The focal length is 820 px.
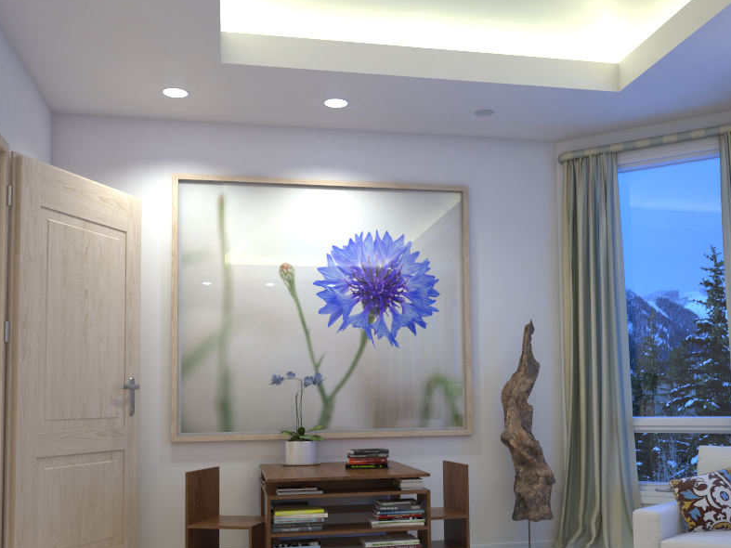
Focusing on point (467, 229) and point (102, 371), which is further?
point (467, 229)

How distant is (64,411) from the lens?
12.4 ft

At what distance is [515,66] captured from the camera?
4.17 m

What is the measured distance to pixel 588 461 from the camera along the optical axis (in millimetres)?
4634

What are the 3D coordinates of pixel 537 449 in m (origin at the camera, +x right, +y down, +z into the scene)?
(0.95, 0.97, 4.46)

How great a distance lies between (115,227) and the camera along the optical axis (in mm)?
4228

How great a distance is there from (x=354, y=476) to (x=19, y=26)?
236cm

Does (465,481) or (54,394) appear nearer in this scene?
(54,394)

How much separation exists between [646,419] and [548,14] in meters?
2.25

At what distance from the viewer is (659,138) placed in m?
4.62

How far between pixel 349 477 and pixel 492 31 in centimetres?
231

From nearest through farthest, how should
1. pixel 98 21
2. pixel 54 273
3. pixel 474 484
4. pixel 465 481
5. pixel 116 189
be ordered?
pixel 98 21 < pixel 54 273 < pixel 465 481 < pixel 116 189 < pixel 474 484

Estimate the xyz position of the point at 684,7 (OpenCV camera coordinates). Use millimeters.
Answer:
(1405, -1169, 3663)

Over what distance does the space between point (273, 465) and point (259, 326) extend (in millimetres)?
774

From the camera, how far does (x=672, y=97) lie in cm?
432

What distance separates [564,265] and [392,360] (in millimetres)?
1188

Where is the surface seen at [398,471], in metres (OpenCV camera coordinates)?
(0.16, 0.94, 3.85)

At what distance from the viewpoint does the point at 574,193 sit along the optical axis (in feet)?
16.2

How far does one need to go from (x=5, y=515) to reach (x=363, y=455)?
161 centimetres

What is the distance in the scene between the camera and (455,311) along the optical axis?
15.7 feet

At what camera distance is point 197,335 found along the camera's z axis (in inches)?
178

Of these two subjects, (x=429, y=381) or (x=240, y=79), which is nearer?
(x=240, y=79)

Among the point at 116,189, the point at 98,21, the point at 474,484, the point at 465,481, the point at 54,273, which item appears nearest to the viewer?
the point at 98,21
